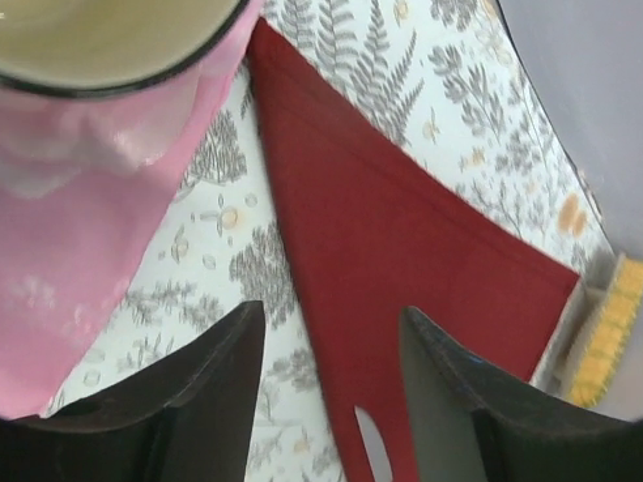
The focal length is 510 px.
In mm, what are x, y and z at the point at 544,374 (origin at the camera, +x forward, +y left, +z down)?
(595, -265, 158)

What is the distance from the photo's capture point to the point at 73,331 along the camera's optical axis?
0.610 feet

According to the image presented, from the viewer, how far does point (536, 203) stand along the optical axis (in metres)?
0.445

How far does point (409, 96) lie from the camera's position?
0.969 ft

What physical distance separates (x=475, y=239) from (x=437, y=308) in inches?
2.39

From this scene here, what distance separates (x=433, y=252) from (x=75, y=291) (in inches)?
9.53

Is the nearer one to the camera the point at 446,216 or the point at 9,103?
the point at 9,103

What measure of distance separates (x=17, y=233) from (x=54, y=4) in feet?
0.234

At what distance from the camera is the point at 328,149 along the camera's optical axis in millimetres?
263

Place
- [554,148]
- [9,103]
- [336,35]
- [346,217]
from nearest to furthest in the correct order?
[9,103], [336,35], [346,217], [554,148]

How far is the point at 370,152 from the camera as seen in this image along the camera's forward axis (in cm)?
28.4

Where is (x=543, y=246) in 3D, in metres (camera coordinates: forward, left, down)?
(0.480, -0.210, 0.005)

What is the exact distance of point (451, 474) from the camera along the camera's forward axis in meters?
0.081

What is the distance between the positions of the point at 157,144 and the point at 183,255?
0.220ft

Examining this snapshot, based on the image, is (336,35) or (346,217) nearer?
(336,35)

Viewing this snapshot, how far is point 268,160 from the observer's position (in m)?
0.243

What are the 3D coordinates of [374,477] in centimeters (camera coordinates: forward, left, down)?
(39.5, -4.2, 18.6)

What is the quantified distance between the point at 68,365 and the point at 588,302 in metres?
0.578

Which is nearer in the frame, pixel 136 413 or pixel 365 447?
pixel 136 413

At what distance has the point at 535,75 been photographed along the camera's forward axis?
379 millimetres

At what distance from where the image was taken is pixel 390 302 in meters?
0.341

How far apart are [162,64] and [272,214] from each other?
0.145 metres

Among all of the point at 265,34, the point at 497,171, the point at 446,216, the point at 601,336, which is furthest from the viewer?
the point at 601,336
